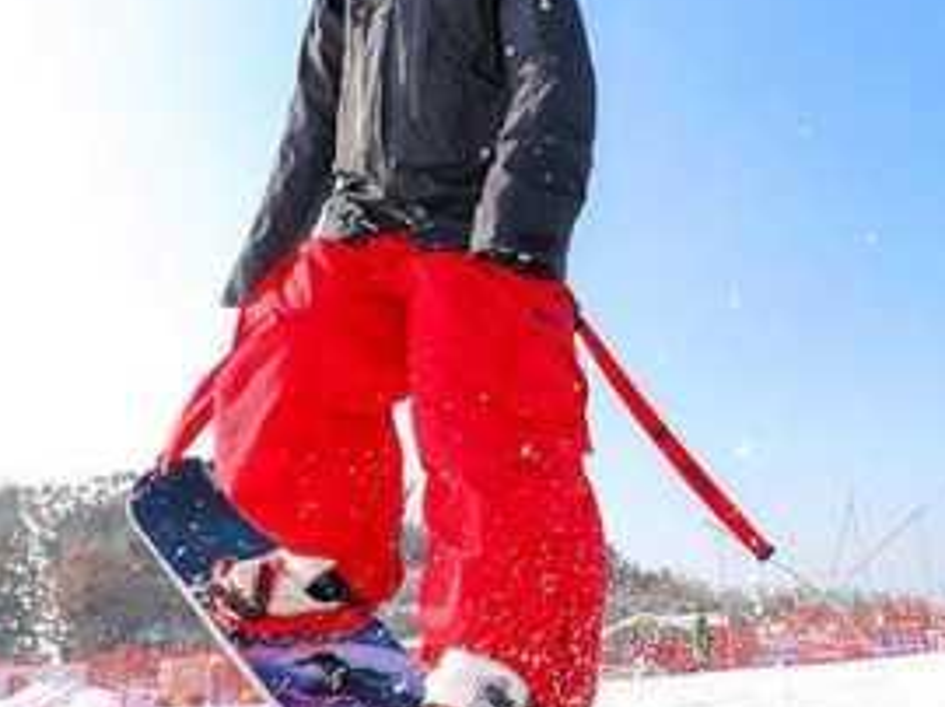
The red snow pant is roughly 0.52 m across.
